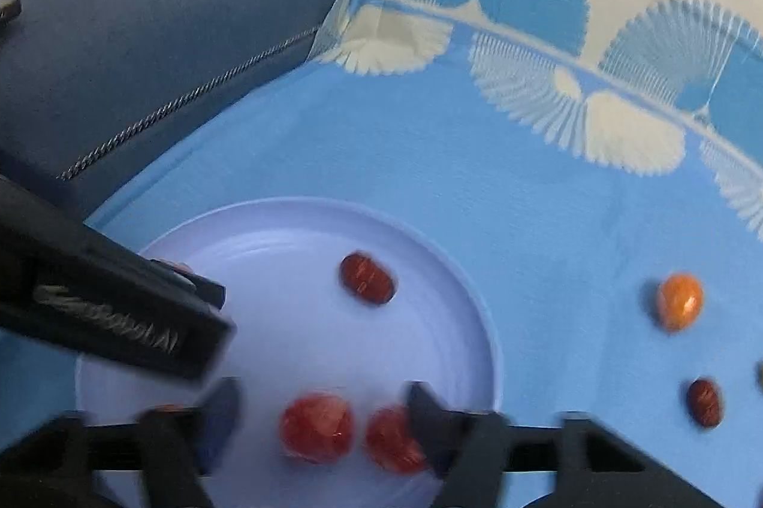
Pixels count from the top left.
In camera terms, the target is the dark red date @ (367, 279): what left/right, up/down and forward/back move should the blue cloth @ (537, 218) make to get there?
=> left by 13 cm, down by 5 cm, back by 6 cm
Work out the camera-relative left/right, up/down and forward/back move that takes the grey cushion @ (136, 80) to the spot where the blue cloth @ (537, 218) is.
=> right by 29 cm, down by 10 cm, forward by 2 cm
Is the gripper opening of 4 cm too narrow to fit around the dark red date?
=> no
